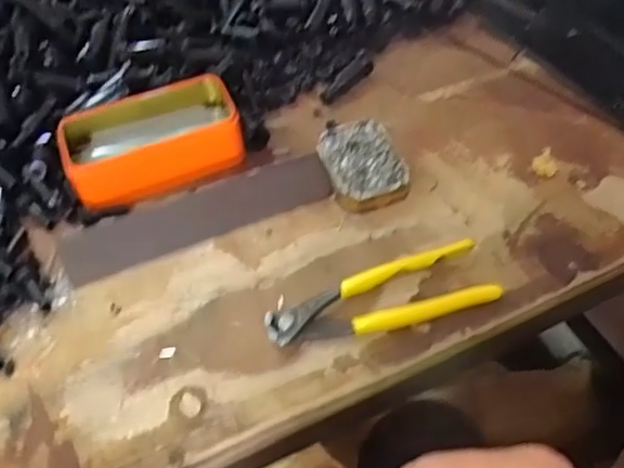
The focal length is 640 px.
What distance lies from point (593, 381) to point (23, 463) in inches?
34.94

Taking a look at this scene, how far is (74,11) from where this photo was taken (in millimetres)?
625

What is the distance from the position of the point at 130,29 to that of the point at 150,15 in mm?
30

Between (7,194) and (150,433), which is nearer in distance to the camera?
(150,433)

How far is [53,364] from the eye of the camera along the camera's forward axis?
1.493 feet

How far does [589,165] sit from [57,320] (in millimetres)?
437

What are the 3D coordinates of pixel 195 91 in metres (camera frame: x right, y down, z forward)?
(-0.104, -0.128, 0.581)

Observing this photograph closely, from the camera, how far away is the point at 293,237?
1.685 ft

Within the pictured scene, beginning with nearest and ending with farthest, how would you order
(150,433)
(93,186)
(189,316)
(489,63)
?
(150,433)
(189,316)
(93,186)
(489,63)

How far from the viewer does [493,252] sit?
482 mm

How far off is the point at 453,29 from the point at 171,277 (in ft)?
1.300

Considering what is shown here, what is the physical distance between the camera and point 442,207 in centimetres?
51.4

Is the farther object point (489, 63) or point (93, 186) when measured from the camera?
point (489, 63)

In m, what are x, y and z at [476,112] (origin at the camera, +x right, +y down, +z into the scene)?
(0.150, -0.112, 0.579)

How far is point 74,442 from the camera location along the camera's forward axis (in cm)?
41.7

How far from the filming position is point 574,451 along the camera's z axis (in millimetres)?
1030

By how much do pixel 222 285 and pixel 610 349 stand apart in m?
0.771

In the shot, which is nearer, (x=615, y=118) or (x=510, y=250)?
(x=510, y=250)

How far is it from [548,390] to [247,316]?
777 mm

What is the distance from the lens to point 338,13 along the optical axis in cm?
66.0

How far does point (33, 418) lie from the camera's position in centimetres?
43.1

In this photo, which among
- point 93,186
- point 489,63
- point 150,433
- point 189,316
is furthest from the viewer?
point 489,63

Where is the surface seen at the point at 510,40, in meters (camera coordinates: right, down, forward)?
(0.201, -0.195, 0.636)
